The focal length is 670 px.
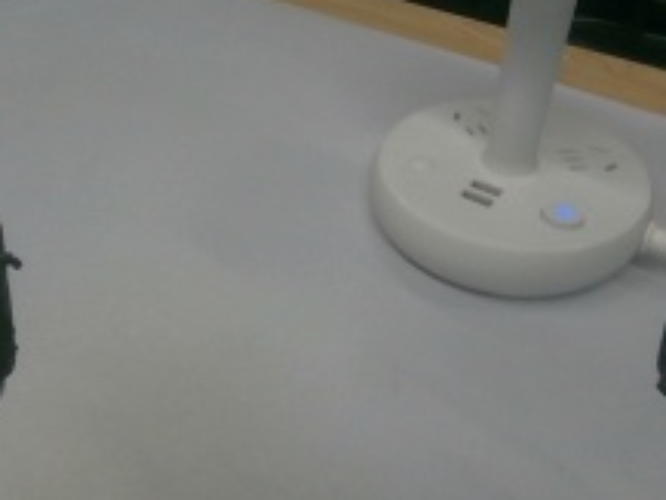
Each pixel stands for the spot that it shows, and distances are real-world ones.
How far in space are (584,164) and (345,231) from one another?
0.11m

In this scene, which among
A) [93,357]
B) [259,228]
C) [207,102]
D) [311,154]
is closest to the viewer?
[93,357]

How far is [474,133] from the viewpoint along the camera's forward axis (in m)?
0.32

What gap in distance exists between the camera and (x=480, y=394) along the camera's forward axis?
0.808 feet

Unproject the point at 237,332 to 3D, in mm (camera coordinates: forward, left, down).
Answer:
(264, 38, 33)

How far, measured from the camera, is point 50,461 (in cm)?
22.0

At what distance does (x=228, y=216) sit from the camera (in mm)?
317

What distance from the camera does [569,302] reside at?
0.28m

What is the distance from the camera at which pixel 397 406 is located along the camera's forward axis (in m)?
0.24

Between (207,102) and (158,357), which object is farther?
(207,102)

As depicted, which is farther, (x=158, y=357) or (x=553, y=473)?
(x=158, y=357)

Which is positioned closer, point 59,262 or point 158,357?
point 158,357

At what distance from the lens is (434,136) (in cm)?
31.6

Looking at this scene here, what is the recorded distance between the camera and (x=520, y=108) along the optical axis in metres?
0.27

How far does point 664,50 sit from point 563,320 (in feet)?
5.71

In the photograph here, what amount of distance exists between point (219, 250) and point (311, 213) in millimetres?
49

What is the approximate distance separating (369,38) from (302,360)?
0.926 ft

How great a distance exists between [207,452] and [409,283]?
0.11m

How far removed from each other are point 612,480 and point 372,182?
0.15m

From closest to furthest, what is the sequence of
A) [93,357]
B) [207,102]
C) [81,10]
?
[93,357], [207,102], [81,10]

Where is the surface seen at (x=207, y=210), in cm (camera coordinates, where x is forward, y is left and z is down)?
(32.1, 6.2, -2.0)

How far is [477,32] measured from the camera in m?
0.52

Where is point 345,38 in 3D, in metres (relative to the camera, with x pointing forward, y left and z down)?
(0.461, -0.008, -0.148)
